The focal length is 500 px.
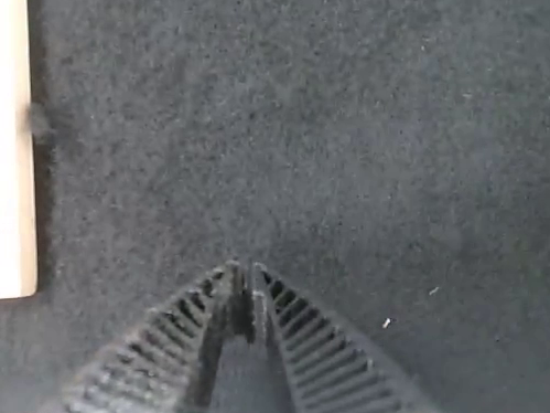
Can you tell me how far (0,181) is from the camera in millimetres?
141

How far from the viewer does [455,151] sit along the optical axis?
136mm

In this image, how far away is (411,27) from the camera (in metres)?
0.139

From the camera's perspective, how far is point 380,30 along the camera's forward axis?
140 mm

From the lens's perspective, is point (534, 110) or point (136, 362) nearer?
point (136, 362)

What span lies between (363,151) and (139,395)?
0.086 meters

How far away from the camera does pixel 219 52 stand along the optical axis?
0.144m

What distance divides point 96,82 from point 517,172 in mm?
121

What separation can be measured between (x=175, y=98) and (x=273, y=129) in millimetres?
30

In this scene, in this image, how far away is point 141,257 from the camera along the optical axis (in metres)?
0.141

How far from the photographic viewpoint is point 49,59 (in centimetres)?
14.8

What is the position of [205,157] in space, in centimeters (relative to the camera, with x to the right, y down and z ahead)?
(-2.0, -1.4, 14.2)

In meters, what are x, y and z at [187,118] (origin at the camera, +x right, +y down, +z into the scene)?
(-0.025, -0.025, 0.143)

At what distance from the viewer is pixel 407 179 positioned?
0.137 metres

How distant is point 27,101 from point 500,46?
135 mm

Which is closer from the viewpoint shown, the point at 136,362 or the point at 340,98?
the point at 136,362

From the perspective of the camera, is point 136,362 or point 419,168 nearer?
point 136,362

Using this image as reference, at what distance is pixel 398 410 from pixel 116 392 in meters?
0.047

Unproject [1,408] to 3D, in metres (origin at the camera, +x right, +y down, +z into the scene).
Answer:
(-0.077, 0.057, 0.141)

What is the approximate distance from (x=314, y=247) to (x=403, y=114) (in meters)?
0.044

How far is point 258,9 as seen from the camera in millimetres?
144
